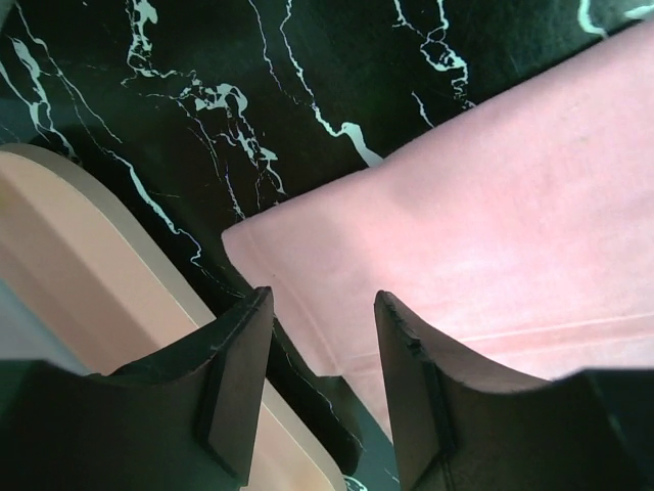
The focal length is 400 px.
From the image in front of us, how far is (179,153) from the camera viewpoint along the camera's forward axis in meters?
0.222

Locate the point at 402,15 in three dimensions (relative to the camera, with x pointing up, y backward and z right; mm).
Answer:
(87, -147, 27)

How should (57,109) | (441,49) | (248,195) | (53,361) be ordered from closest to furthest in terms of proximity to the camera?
1. (441,49)
2. (248,195)
3. (57,109)
4. (53,361)

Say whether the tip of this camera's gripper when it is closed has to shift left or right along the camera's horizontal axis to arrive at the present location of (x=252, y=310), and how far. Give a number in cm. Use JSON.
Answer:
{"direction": "left", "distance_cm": 2.0}

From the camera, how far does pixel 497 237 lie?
0.177 metres

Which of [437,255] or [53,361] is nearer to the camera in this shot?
[437,255]

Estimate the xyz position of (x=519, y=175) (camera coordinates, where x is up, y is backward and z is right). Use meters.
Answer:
(0.030, -0.159, 0.077)

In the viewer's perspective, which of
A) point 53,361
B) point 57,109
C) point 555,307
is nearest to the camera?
point 555,307

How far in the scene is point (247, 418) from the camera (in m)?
0.109

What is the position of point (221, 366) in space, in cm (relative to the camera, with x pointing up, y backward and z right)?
(-2.4, -8.1, -2.2)

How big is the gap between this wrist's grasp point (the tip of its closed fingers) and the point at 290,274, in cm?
8.4

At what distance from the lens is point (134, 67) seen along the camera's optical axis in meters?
0.203

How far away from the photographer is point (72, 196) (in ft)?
0.760

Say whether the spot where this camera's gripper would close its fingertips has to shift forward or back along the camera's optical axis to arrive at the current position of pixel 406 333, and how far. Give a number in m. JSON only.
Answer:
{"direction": "back", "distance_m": 0.050}

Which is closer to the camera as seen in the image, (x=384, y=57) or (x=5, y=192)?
(x=384, y=57)

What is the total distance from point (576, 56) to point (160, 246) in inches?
9.80

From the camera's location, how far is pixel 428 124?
16.4 cm

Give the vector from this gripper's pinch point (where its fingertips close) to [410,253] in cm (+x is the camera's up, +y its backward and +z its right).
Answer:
(1.7, -4.7, 4.2)

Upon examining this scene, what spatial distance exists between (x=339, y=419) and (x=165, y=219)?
0.191 m

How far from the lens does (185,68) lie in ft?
0.631

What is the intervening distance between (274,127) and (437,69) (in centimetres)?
7.9

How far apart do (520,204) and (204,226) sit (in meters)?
0.175

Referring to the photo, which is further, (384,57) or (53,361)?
(53,361)

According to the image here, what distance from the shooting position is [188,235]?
255 mm

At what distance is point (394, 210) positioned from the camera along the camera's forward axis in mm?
188

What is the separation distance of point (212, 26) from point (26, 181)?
15.9 centimetres
